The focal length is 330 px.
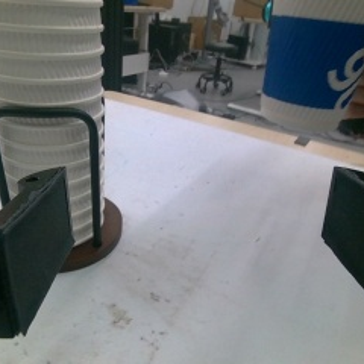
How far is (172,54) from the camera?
406.8 centimetres

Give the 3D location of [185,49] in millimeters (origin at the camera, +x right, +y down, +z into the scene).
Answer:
(43, -1656, 4106)

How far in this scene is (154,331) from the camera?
0.22 meters

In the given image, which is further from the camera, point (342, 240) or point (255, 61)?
point (255, 61)

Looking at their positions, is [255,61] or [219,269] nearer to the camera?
[219,269]

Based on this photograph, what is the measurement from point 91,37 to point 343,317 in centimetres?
26.6

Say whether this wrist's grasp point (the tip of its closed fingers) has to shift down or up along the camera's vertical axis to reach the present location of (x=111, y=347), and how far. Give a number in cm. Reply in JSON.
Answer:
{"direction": "down", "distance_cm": 9.8}

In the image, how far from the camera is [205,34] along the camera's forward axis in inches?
154.43

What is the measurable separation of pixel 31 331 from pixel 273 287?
182mm

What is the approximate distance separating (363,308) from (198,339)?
0.448ft

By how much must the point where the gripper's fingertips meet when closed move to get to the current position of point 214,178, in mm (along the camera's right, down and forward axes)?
(36, -12, 307)

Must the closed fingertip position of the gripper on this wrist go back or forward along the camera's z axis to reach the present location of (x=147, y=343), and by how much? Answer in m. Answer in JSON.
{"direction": "forward", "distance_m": 0.098}

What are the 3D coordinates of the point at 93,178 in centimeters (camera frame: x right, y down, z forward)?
(-6.5, -0.3, 23.7)

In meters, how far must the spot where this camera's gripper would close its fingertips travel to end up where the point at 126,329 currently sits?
0.14

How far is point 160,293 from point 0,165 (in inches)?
5.76

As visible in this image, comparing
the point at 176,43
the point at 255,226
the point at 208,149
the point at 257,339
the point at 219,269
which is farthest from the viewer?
the point at 176,43

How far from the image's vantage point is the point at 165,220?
0.33 meters

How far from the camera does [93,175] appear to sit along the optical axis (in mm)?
236

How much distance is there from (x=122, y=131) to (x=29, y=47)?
1.124 ft

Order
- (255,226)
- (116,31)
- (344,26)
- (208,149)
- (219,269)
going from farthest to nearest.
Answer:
(116,31) > (208,149) > (255,226) > (219,269) > (344,26)

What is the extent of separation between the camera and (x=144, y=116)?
0.60 m

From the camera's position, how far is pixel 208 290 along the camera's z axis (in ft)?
0.84

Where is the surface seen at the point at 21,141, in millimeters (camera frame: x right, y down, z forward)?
(-106, -26, 212)

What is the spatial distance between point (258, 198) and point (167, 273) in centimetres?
16.9

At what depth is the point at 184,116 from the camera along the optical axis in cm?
65.8

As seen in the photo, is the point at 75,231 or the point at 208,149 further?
the point at 208,149

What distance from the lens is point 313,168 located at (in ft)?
1.58
